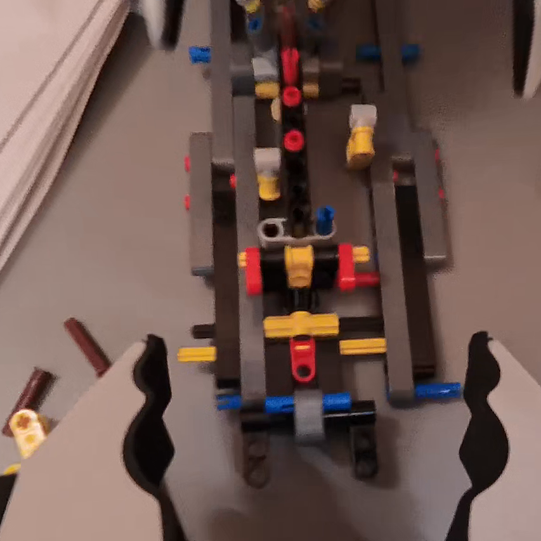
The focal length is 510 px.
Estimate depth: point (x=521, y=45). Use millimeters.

148 millimeters

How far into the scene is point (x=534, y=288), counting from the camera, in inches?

6.9 inches

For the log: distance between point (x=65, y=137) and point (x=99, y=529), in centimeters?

17.2 centimeters

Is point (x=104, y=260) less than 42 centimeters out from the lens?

yes

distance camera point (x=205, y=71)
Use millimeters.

231 millimeters

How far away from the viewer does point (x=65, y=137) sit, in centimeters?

21.6 centimeters

